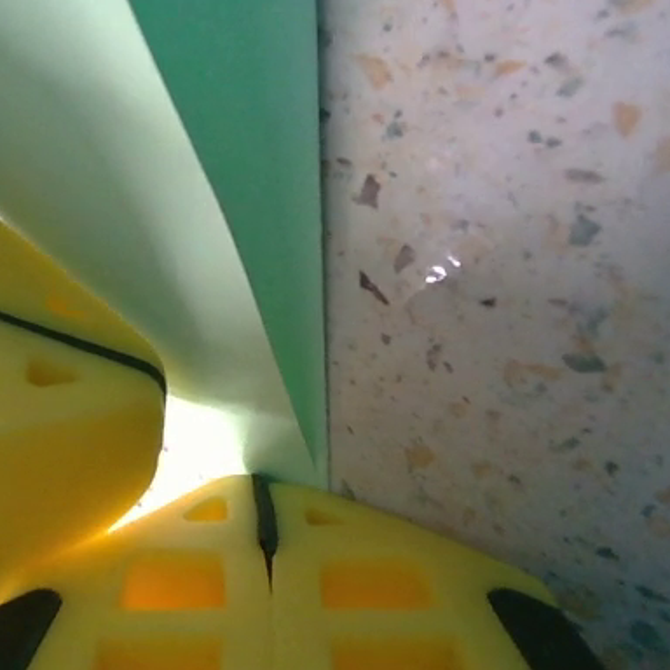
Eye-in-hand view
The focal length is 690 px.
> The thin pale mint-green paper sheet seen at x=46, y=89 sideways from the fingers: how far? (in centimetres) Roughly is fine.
Approximately 2cm to the left.
